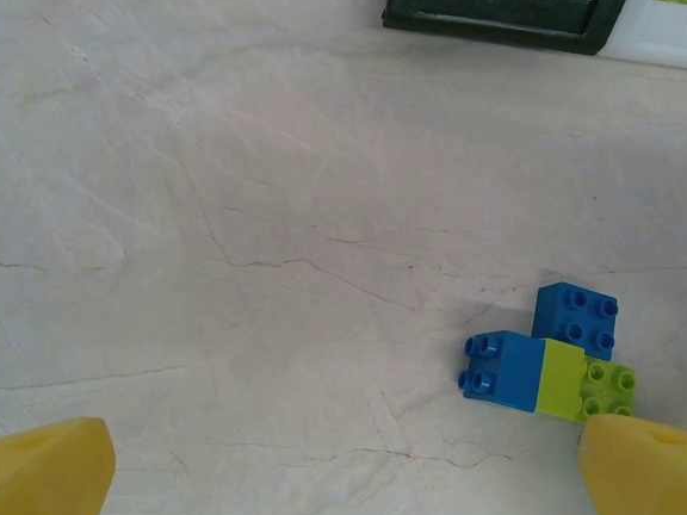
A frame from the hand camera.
Along the camera's viewing axis, the spot at pixel x=25, y=28 is 229 mm out.
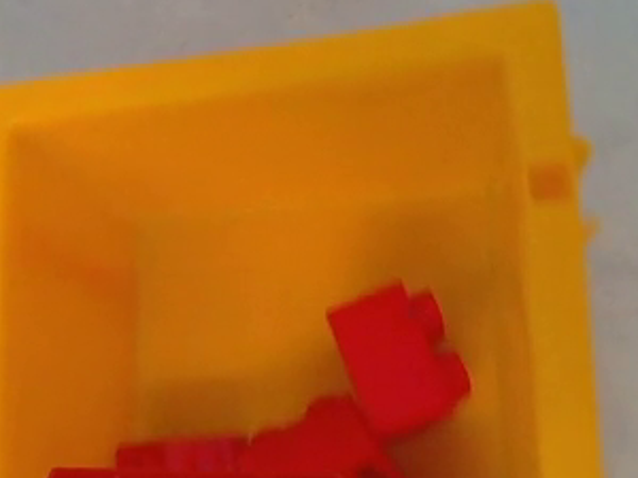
Along the camera's viewing axis, the spot at pixel x=11, y=387 is 166 mm out.
